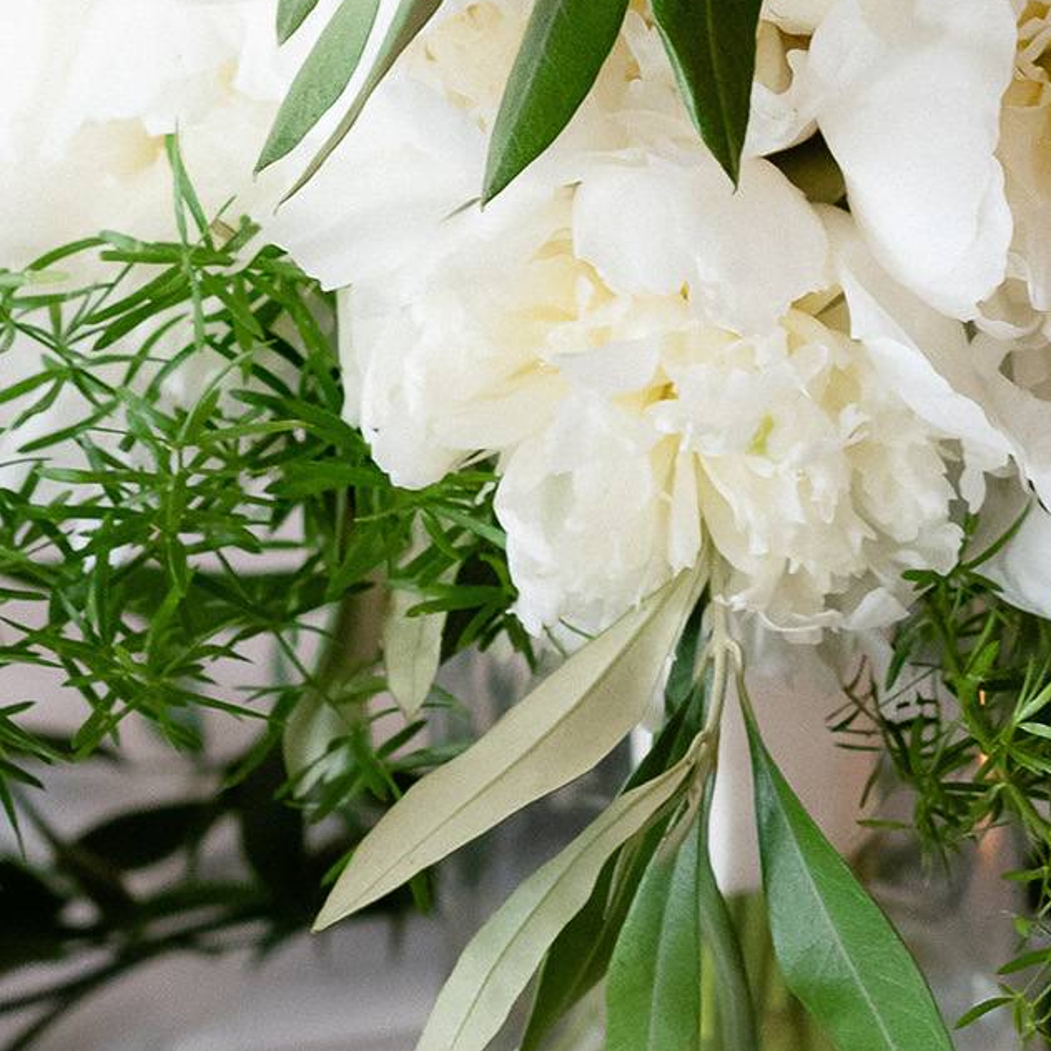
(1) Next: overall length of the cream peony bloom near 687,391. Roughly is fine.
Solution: 10 centimetres
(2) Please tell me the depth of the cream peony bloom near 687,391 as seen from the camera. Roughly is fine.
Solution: 91 centimetres
